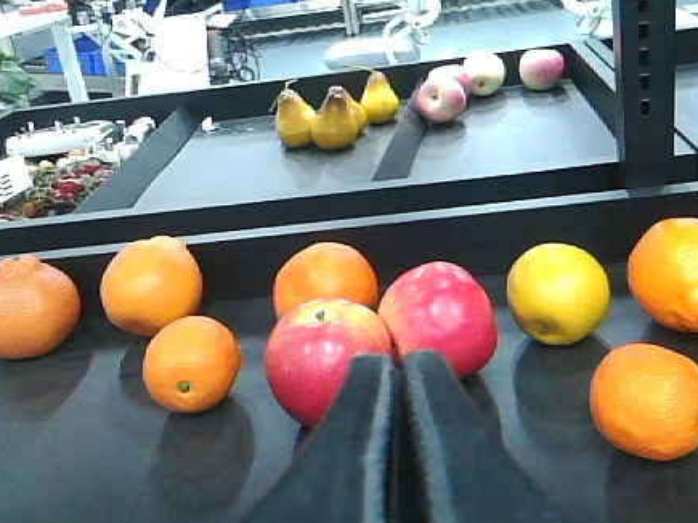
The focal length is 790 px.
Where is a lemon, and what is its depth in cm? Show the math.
Position in the image: (557, 286)
Opposite edges: (507, 293), (610, 293)
Span in pixels = 610 − 507 = 103 px
Physical span ≈ 8.3 cm
Depth = focal length × physical span / span in pixels = 790 × 8.3 / 103 = 63.7 cm
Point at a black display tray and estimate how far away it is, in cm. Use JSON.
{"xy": [39, 480], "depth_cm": 59.8}
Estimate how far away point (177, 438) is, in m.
0.62
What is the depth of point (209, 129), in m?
1.57
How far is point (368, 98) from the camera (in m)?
1.43
